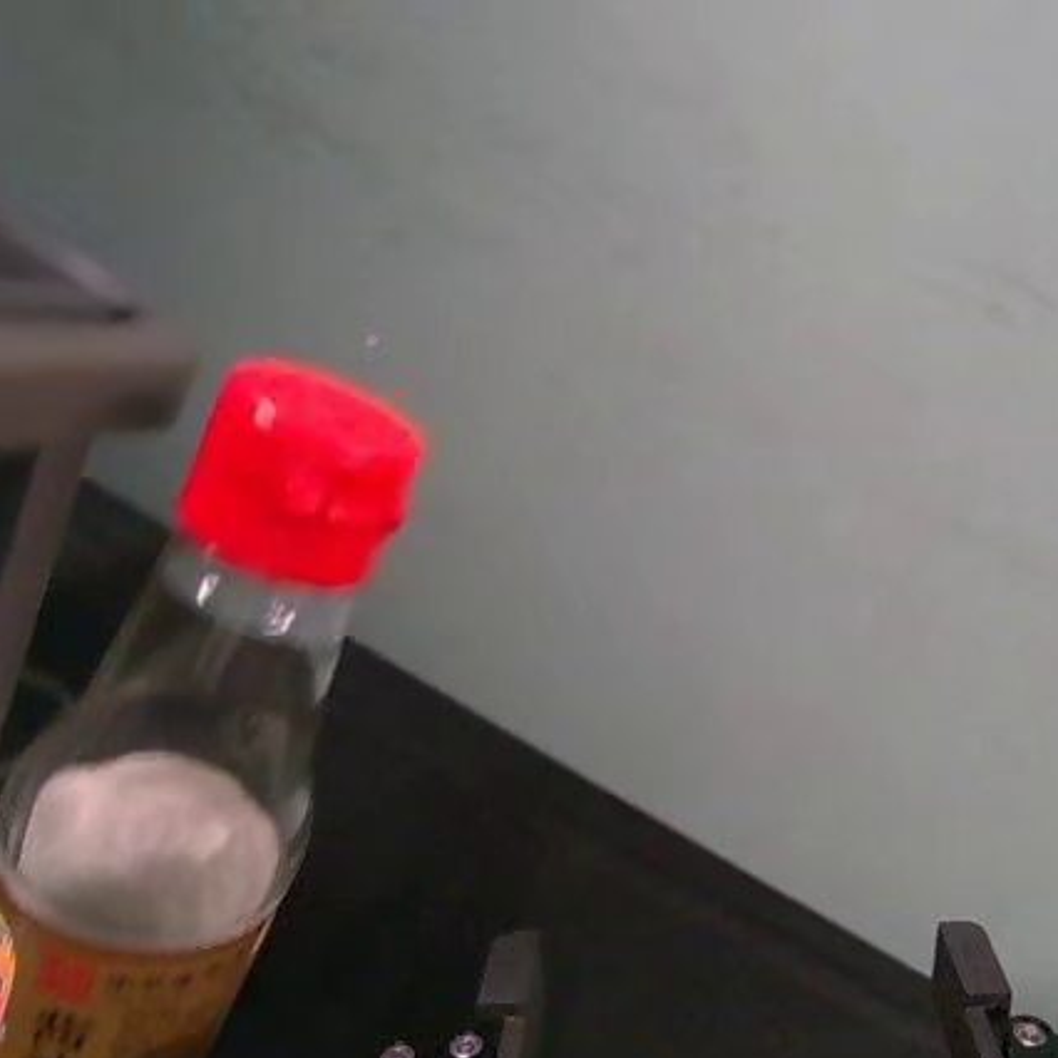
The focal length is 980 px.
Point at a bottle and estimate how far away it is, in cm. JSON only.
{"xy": [152, 820], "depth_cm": 14.7}
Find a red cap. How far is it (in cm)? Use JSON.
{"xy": [294, 495], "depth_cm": 13.1}
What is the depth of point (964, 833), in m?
0.72
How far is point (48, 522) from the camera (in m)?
0.15
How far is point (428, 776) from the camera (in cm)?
36.7
